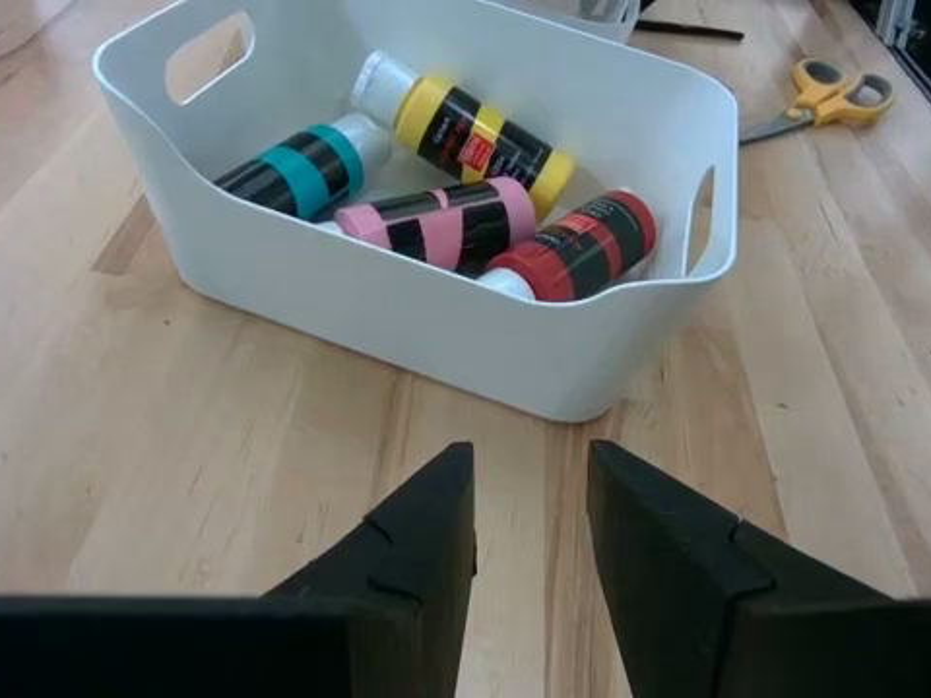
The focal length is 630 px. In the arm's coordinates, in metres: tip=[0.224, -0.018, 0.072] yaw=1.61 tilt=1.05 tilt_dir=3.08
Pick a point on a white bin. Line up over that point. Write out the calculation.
White bin: pixel (621, 105)
Going straight down, the gripper lands at: (458, 621)
Gap right in the picture ≈ 0.055 m
Gap up in the picture ≈ 0.192 m
Picture right, in the arm's axes = (cos(yaw), sin(yaw)) = (cos(1.61), sin(1.61)) = (-0.039, 0.999)
Picture up, in the arm's axes = (-sin(yaw), cos(yaw)) = (-0.999, -0.039)
Move = gap right × picture right + gap up × picture up = 0.055 × (-0.039, 0.999) + 0.192 × (-0.999, -0.039) = (-0.194, 0.047) m
Goal = tip + move = (0.224, -0.018) + (-0.194, 0.047) = (0.030, 0.029) m
Distance to move = √((-0.194)² + 0.047²) = 0.200 m
Lined up to begin with (within 0.02 m)? 0.200 ≥ 0.02, so no
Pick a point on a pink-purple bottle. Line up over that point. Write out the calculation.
Pink-purple bottle: pixel (449, 225)
Going straight down, the gripper lands at: (458, 621)
Gap right in the picture ≈ -0.012 m
Gap up in the picture ≈ 0.128 m
Picture right, in the arm's axes = (cos(yaw), sin(yaw)) = (cos(1.61), sin(1.61)) = (-0.039, 0.999)
Picture up, in the arm's axes = (-sin(yaw), cos(yaw)) = (-0.999, -0.039)
Move = gap right × picture right + gap up × picture up = -0.012 × (-0.039, 0.999) + 0.128 × (-0.999, -0.039) = (-0.127, -0.017) m
Goal = tip + move = (0.224, -0.018) + (-0.127, -0.017) = (0.097, -0.035) m
Distance to move = √((-0.127)² + (-0.017)²) = 0.128 m
Lined up to begin with (within 0.02 m)? 0.128 ≥ 0.02, so no
